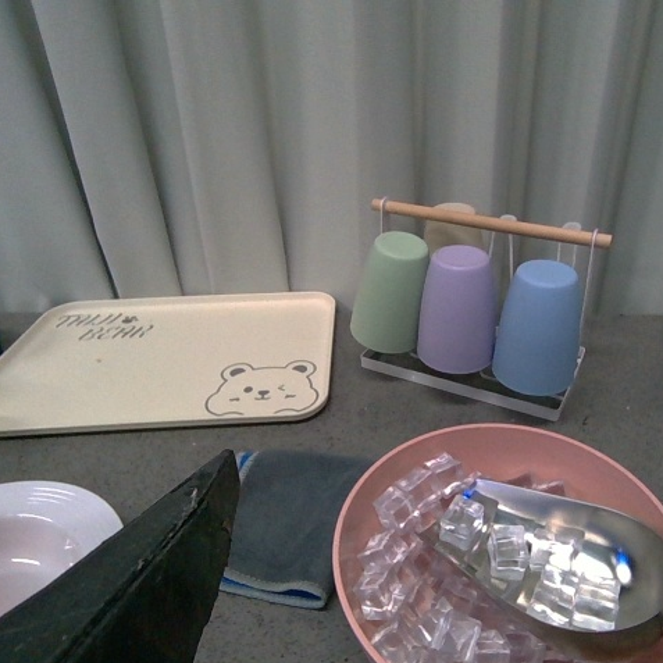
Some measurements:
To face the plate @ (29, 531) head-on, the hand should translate 11.7 inches to the left and 10.4 inches down.
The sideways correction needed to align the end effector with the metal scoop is 4.5 inches to the right.
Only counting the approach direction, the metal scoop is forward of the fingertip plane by 3.8 inches.
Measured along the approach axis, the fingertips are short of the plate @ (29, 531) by 8.3 inches.
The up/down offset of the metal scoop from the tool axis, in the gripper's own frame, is 7.3 inches down.
